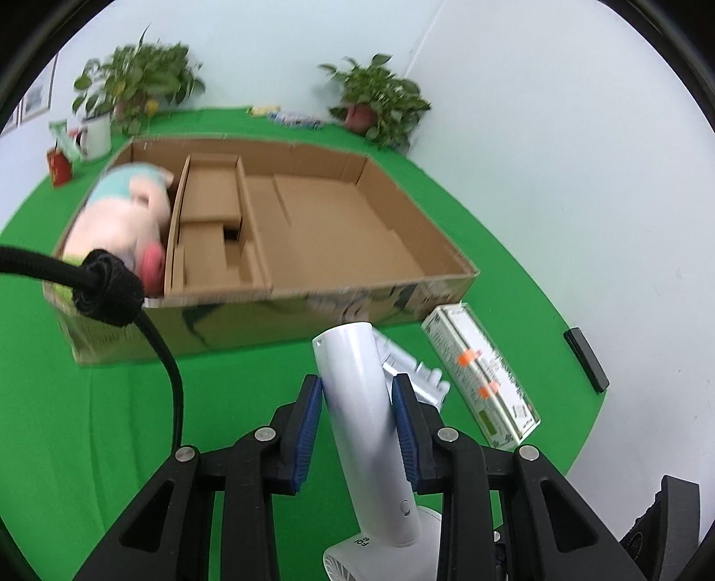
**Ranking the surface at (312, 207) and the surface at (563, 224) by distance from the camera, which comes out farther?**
surface at (563, 224)

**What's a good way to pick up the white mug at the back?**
Lift it by its handle, keeping it upright.

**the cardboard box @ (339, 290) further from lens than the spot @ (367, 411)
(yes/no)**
Yes

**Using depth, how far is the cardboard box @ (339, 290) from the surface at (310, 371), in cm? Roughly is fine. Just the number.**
8

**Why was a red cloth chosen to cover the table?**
The table's surface is actually green, not red.

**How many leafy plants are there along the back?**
Two plants.

